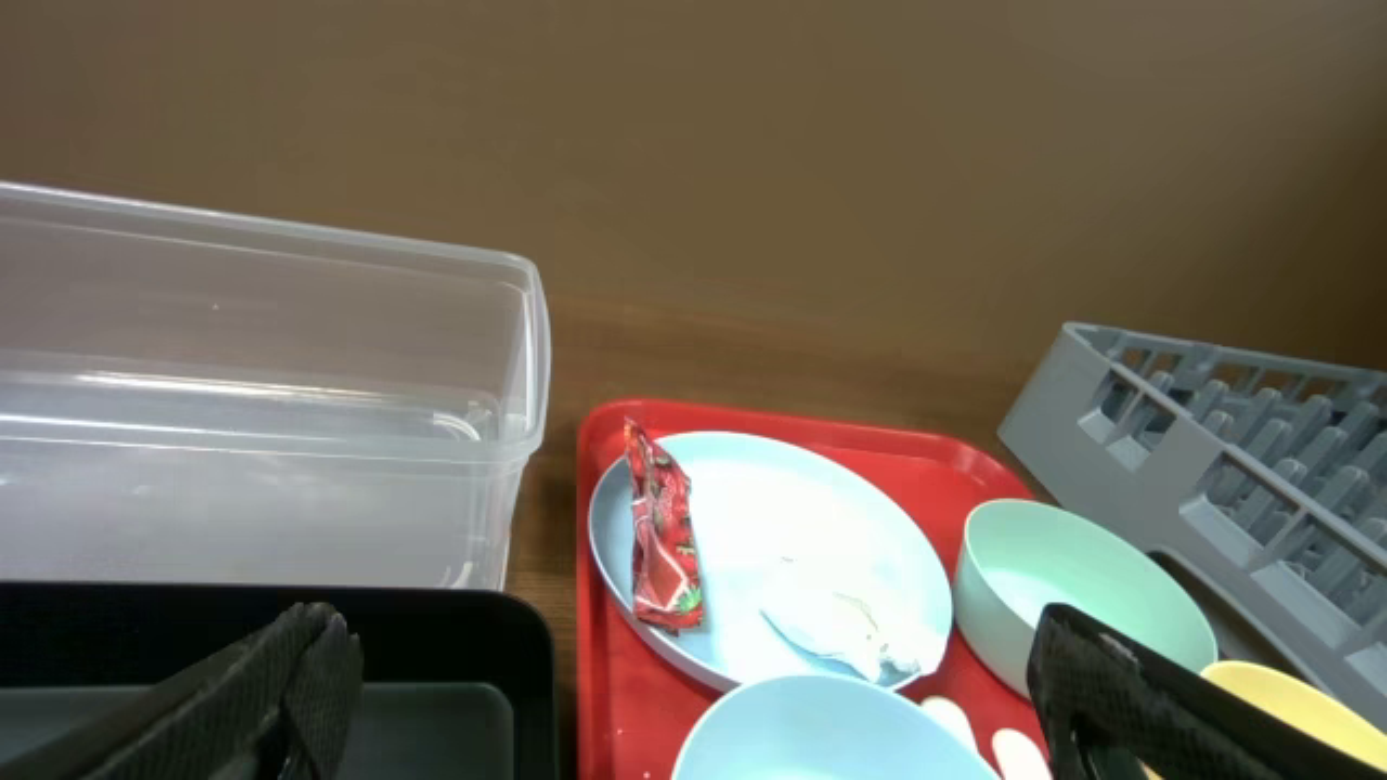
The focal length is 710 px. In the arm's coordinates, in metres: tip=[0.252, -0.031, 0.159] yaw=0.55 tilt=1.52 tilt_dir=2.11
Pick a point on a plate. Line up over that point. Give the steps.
Plate: at (783, 505)
Going straight down, the gripper lands: below the picture
Gap right in the picture ≈ 0.091 m
Gap up in the picture ≈ 0.260 m
Picture right, in the arm's axes = (cos(yaw), sin(yaw)) = (cos(0.55), sin(0.55)) = (0.853, 0.523)
Picture up, in the arm's axes = (-sin(yaw), cos(yaw)) = (-0.523, 0.853)
Move = gap right × picture right + gap up × picture up = 0.091 × (0.853, 0.523) + 0.260 × (-0.523, 0.853) = (-0.058, 0.269) m
New position = tip + move = (0.252, -0.031) + (-0.058, 0.269) = (0.194, 0.238) m
Distance to move = √((-0.058)² + 0.269²) = 0.275 m
Lined up to begin with (within 0.02 m)? 0.275 ≥ 0.02, so no
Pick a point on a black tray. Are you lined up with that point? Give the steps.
Black tray: at (456, 716)
Going straight down, the gripper lands: below the picture
Gap right in the picture ≈ -0.050 m
Gap up in the picture ≈ 0.101 m
Picture right, in the arm's axes = (cos(yaw), sin(yaw)) = (cos(0.55), sin(0.55)) = (0.853, 0.523)
Picture up, in the arm's axes = (-sin(yaw), cos(yaw)) = (-0.523, 0.853)
Move = gap right × picture right + gap up × picture up = -0.050 × (0.853, 0.523) + 0.101 × (-0.523, 0.853) = (-0.095, 0.060) m
New position = tip + move = (0.252, -0.031) + (-0.095, 0.060) = (0.157, 0.029) m
Distance to move = √((-0.095)² + 0.060²) = 0.112 m
Lined up (within 0.02 m)? 0.112 ≥ 0.02, so no
